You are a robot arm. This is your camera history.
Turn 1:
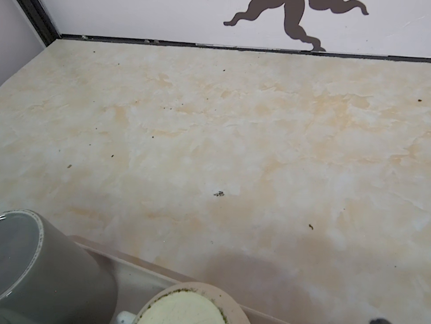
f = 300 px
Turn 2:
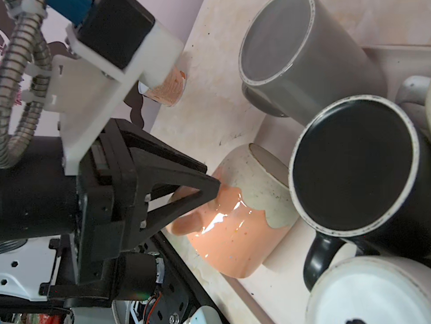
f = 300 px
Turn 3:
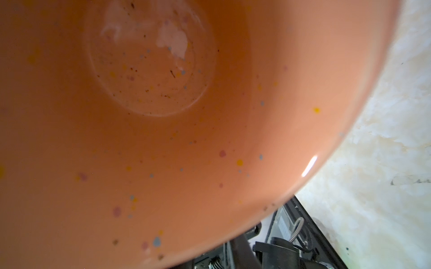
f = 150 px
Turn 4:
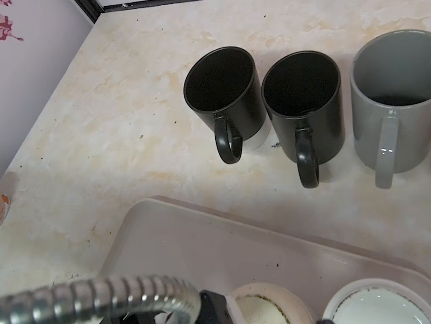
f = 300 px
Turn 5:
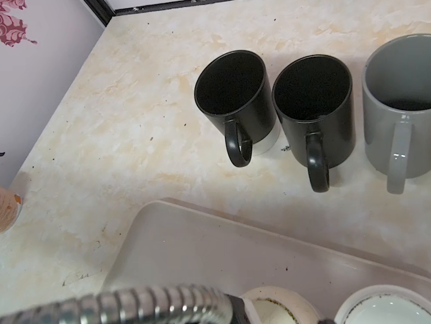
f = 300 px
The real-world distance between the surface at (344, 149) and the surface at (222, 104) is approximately 15.9cm.
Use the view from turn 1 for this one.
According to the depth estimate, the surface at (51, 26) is 75.6cm from the camera.
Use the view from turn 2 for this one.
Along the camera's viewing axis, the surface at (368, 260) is 13.6cm out.
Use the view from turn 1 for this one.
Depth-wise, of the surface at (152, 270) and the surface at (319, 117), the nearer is the surface at (152, 270).
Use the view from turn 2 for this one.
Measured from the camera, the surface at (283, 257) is 29.6cm away.
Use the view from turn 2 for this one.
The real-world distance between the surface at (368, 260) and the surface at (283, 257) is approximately 16.7cm.
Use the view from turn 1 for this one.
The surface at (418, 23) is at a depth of 44.7cm.
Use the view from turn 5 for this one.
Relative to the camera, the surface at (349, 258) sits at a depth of 28.6cm.
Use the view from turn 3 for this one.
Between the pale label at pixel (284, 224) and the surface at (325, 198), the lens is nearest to the surface at (325, 198).
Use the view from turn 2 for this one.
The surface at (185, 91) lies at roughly 58.6cm from the camera.
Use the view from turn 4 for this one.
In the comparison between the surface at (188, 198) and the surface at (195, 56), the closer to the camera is the surface at (188, 198).
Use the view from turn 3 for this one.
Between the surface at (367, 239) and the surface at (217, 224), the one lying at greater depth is the surface at (367, 239).
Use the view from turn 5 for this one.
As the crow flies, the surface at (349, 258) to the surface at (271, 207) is 10.5cm.
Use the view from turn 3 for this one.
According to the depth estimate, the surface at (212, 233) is 6.3cm from the camera.
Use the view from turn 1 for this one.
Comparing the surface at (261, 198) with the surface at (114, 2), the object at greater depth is the surface at (114, 2).
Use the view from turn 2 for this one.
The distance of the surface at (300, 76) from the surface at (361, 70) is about 6.5cm.
